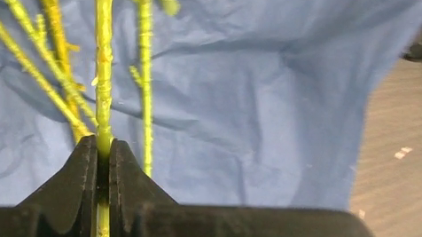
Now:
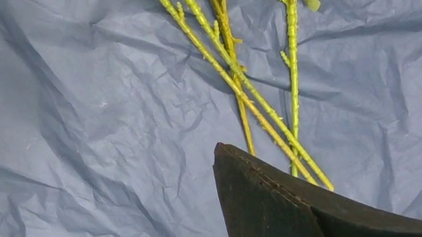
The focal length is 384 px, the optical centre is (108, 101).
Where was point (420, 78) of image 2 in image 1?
[275, 104]
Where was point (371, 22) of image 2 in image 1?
[232, 36]
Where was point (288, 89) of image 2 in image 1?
[139, 116]
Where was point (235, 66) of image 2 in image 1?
[69, 83]
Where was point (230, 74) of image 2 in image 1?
[63, 94]
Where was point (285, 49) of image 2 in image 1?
[136, 63]
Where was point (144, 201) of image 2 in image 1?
out of view
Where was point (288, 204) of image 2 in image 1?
on the gripper
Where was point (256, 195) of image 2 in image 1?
on the gripper
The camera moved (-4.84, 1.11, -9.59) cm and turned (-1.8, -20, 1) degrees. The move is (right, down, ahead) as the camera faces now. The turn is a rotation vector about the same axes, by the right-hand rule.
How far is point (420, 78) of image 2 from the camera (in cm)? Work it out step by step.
Match in image 1: (275, 104)
Lens distortion: too large to triangulate
Estimated depth ≈ 33.6 cm
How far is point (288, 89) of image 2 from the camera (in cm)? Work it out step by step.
Match in image 1: (139, 116)
Lens distortion: small
Without the rotation = (139, 116) rotated by (1.8, 20, -1) degrees = (284, 103)
Parallax in y = 103 - 89 = 14 px
Pixels from centre = 103 - 101 = 2 px
Depth = (focal length × move down - pixels from centre × move ahead) / parallax = (384 × 1.11 - 2 × (-9.59)) / 14 = (426.24 - (-19.18)) / 14 = 445.42 / 14 = 31.8 cm
